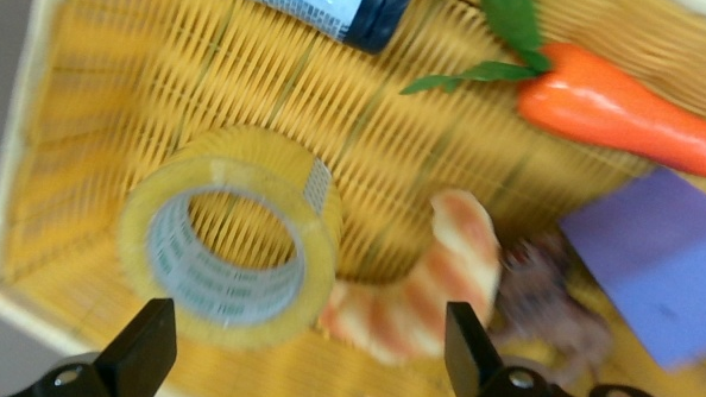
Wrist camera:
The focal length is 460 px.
Going sideways from the left border of the picture to the orange-striped croissant toy @ (437, 287), would the path cross the purple block @ (663, 260)'s horizontal position?
Answer:
no
Is it untrue that the purple block @ (663, 260) is not right of the tape @ (233, 256)?
Answer:
yes
